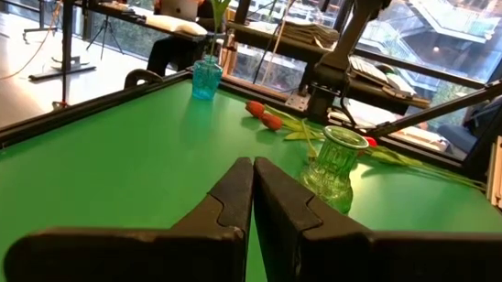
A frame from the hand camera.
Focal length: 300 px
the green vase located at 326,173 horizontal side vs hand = right
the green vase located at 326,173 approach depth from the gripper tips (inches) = 8.0
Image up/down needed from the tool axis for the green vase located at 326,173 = down
